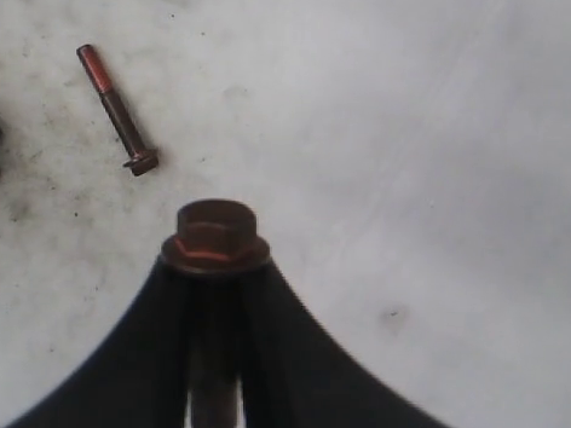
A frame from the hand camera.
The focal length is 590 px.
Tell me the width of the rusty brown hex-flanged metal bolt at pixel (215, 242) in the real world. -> 17 millimeters
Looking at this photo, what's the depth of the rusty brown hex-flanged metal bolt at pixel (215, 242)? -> 105 millimeters
